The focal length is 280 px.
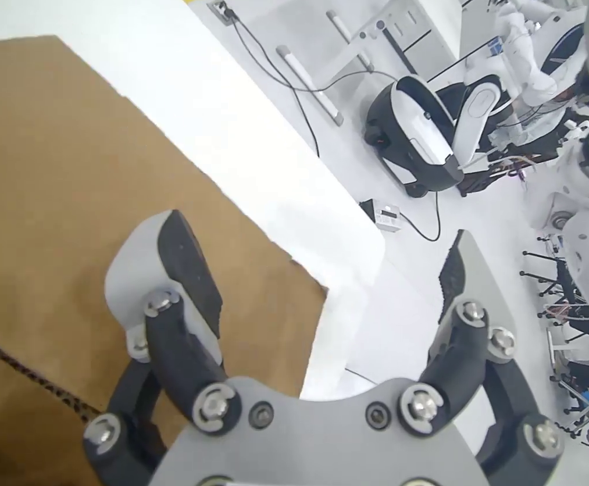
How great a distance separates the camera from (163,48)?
0.310m

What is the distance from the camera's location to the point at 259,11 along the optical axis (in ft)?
4.248

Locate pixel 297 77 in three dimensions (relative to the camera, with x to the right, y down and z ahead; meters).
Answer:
(0.010, -0.847, 1.351)

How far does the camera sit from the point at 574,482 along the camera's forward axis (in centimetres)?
247.0

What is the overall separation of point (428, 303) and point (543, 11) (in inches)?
62.52

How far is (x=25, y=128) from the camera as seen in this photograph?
0.224m

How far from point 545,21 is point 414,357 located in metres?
1.759

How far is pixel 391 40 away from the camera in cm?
216.7

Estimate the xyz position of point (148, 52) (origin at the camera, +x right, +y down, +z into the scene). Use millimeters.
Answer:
(-164, -212, 298)

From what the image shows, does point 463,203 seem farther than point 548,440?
Yes

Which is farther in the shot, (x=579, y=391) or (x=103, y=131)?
(x=579, y=391)

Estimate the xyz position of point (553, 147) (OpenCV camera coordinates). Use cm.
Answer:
(192.8, -70.3, 177.5)

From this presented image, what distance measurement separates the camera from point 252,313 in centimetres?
31.5

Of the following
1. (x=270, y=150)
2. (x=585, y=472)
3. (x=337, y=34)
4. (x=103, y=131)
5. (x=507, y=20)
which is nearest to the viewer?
(x=103, y=131)

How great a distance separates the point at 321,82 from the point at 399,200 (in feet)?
2.715

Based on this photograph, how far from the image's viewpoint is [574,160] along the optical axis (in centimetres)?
20.4

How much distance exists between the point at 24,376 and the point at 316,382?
0.876 feet

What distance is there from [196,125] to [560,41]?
154.5 cm

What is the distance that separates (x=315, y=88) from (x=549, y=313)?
406.3 centimetres

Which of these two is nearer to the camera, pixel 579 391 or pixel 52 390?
pixel 52 390

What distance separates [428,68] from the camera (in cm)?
216.4

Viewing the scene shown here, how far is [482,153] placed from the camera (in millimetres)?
1964

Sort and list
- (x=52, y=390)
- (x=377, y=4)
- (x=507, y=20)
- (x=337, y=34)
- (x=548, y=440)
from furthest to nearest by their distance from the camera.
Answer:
(x=377, y=4) > (x=337, y=34) > (x=507, y=20) > (x=52, y=390) > (x=548, y=440)
